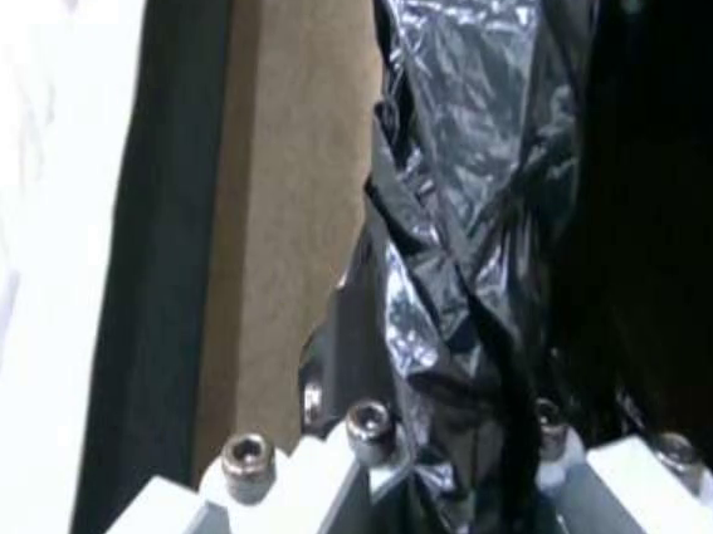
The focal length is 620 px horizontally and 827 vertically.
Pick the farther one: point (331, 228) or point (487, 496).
Point (331, 228)
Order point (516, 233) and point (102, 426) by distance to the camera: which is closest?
Point (516, 233)
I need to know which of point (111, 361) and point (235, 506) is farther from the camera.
Point (111, 361)
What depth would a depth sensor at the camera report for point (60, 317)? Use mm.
270 millimeters
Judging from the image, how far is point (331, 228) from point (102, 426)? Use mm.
352 millimeters
